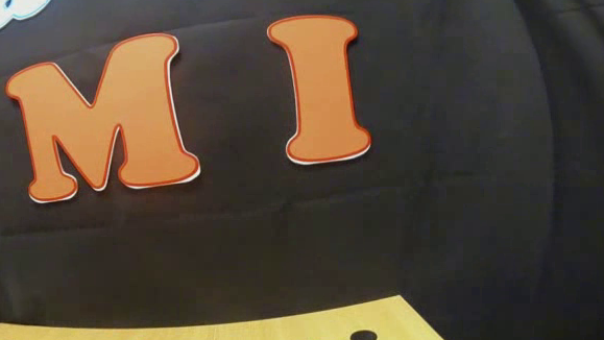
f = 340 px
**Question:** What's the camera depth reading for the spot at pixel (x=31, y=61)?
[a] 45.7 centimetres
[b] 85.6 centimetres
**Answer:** a

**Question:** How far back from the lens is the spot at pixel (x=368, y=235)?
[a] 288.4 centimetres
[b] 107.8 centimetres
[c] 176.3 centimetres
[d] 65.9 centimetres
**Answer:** d

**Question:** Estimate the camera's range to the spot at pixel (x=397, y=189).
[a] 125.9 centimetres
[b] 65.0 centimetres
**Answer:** b

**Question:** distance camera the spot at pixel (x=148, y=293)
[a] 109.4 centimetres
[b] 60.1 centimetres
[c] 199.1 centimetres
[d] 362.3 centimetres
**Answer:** b

